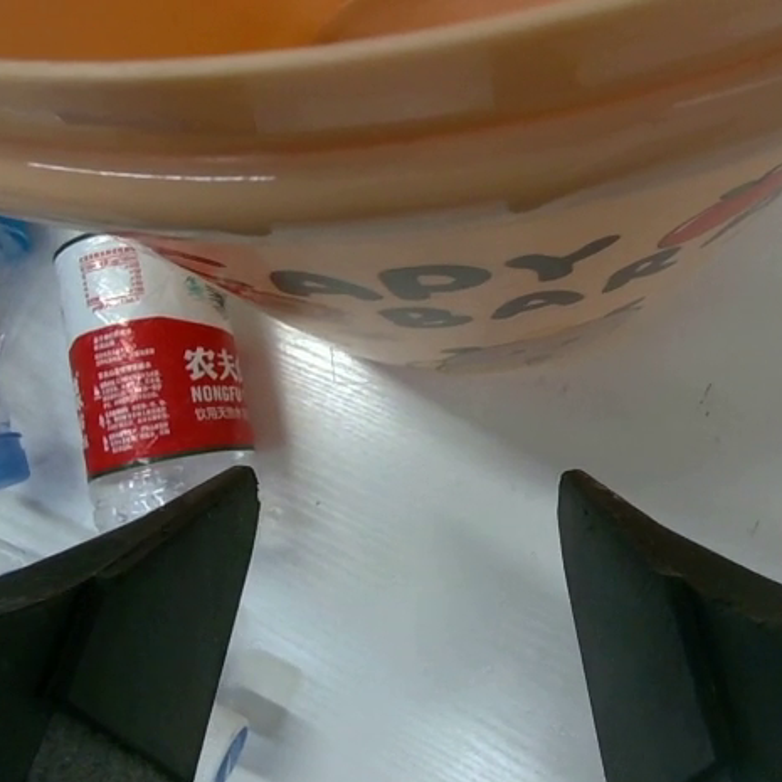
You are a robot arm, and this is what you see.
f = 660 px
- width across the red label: 6.0 cm
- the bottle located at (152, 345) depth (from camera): 23.8 cm
